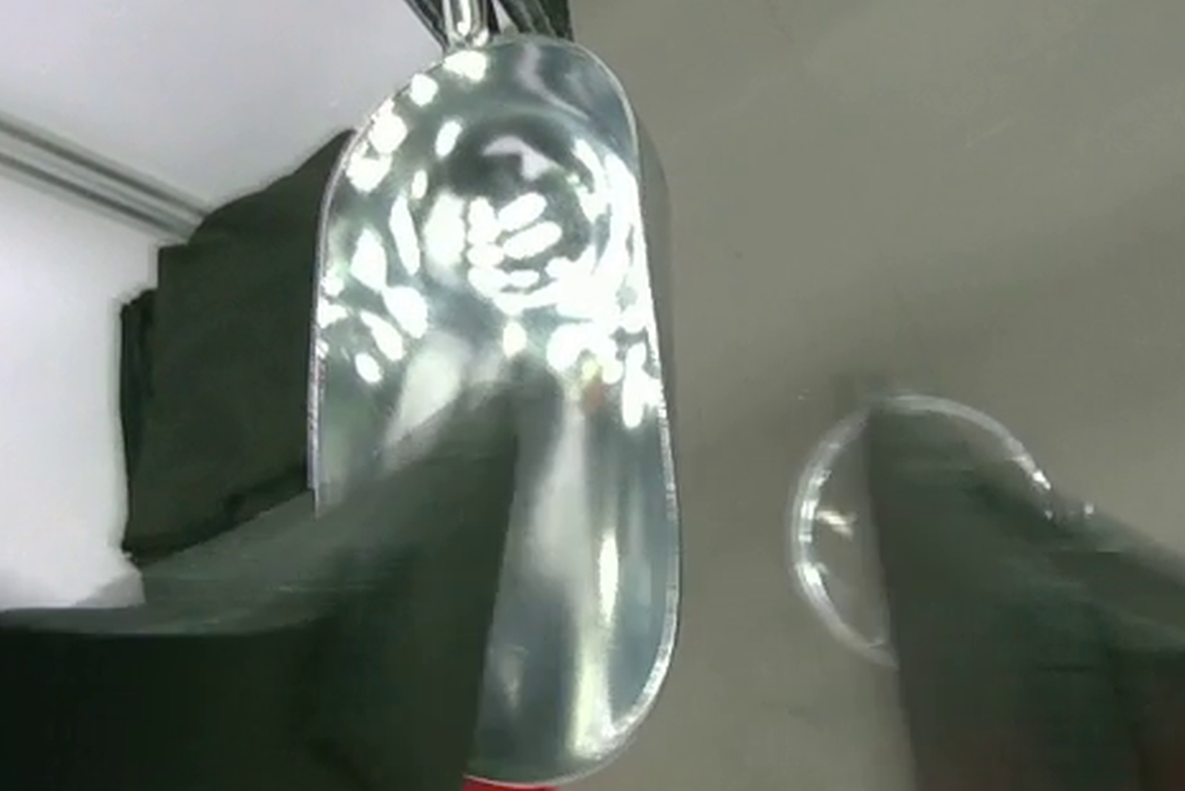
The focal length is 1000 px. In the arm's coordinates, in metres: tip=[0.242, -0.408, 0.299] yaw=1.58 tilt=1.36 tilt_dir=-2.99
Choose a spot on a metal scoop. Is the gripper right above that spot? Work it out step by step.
Metal scoop: pixel (489, 237)
Where the gripper would land: (685, 406)
Gap right in the image ≈ -0.016 m
Gap up in the image ≈ 0.021 m
Image right, in the arm's axes = (cos(yaw), sin(yaw)) = (cos(1.58), sin(1.58)) = (-0.009, 1.000)
Image up, in the arm's axes = (-sin(yaw), cos(yaw)) = (-1.000, -0.009)
Move = gap right * image right + gap up * image up = -0.016 * (-0.009, 1.000) + 0.021 * (-1.000, -0.009) = (-0.021, -0.016) m
Goal = tip + move = (0.242, -0.408) + (-0.021, -0.016) = (0.221, -0.424) m
Length of the move = sqrt((-0.021)^2 + (-0.016)^2) = 0.026 m
Lined up (within 0.02 m)? 0.026 >= 0.02, so no
